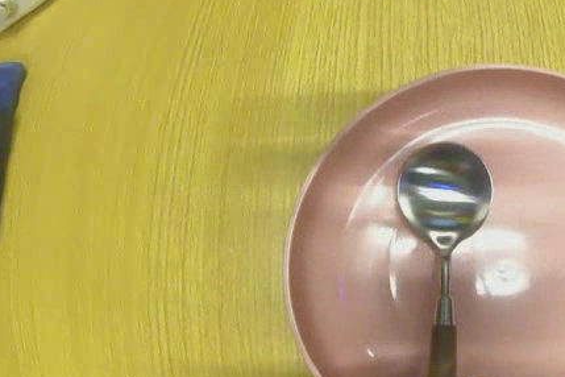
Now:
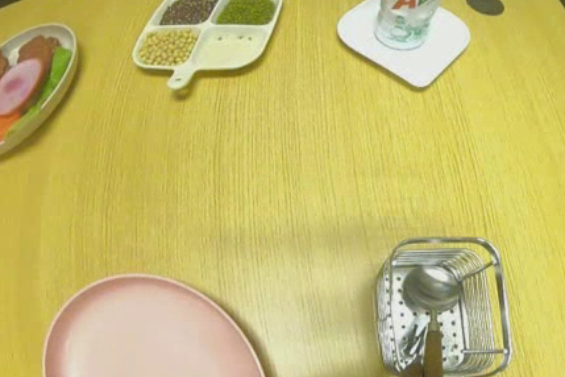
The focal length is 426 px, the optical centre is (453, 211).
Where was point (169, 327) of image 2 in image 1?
[553, 156]
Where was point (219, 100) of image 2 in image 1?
out of view
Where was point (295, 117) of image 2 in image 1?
out of view
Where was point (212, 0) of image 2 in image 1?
out of view
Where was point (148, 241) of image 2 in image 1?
[503, 42]
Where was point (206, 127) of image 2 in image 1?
out of view
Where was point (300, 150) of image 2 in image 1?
out of view
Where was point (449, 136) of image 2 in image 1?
out of view
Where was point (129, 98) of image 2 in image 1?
out of view
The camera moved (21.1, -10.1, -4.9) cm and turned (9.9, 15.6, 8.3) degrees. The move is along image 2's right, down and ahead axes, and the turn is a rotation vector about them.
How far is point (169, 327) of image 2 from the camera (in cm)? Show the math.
Same point in image 1: (553, 156)
Lens distortion: too large to triangulate
Depth ≈ 26.4 cm
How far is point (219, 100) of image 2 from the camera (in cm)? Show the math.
Same point in image 1: out of view, so can't triangulate
Depth ≈ 36.7 cm
